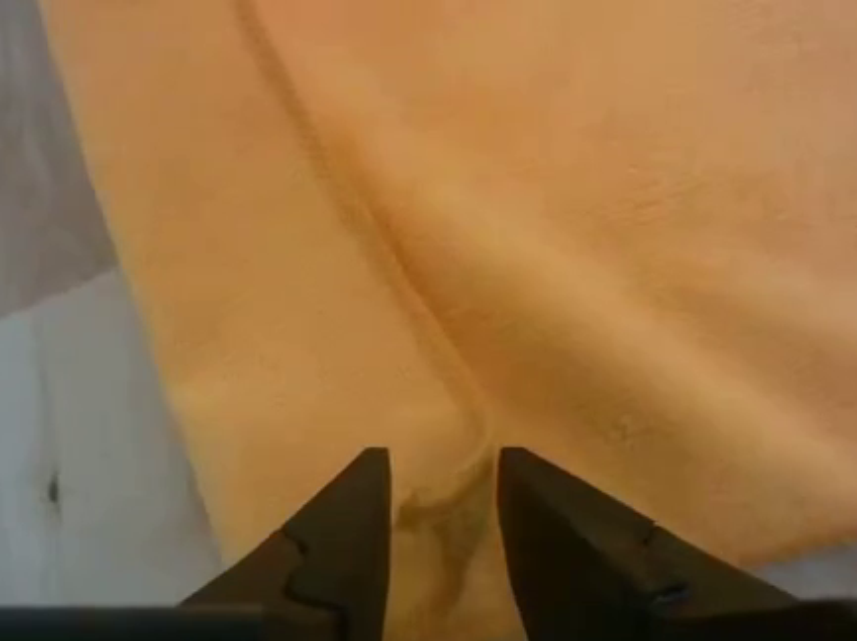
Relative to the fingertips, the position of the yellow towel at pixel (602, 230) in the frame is higher.
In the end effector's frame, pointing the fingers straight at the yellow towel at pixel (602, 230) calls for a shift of 4 cm right and 3 cm up.
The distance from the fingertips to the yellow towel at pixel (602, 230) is 7 cm.
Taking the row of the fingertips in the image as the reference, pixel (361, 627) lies below it.
